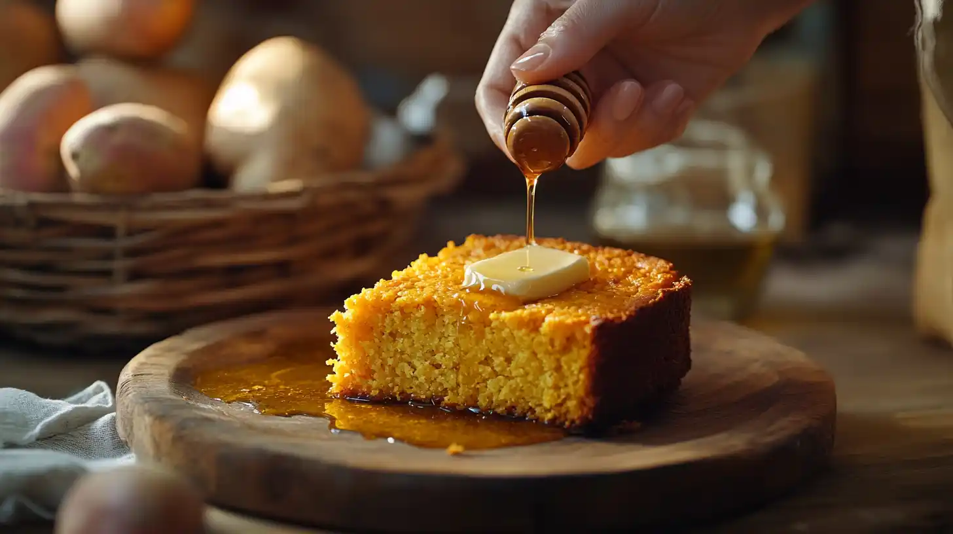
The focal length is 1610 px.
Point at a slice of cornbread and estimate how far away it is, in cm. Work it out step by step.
Pixel: (516, 339)
Endpoints: (336, 341), (688, 336)
Size in the image = √((688 − 336)² + (341 − 336)²) = 352 px
Actual size ≈ 10.6 cm
Depth = focal length × actual size / size in the image = 1610 × 10.6 / 352 = 48.5 cm
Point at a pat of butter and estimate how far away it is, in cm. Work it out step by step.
Pixel: (528, 273)
Endpoints: (463, 277), (588, 269)
Size in the image = √((588 − 463)² + (277 − 269)²) = 125 px
Actual size ≈ 3.9 cm
Depth = focal length × actual size / size in the image = 1610 × 3.9 / 125 = 50.2 cm
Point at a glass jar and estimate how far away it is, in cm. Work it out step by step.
Pixel: (697, 213)
Endpoints: (630, 156), (765, 272)
Size in the image = √((765 − 630)² + (272 − 156)²) = 178 px
Actual size ≈ 7.5 cm
Depth = focal length × actual size / size in the image = 1610 × 7.5 / 178 = 67.8 cm
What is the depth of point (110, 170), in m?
0.565
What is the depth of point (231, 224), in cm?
58.0
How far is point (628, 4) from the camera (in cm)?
53.0
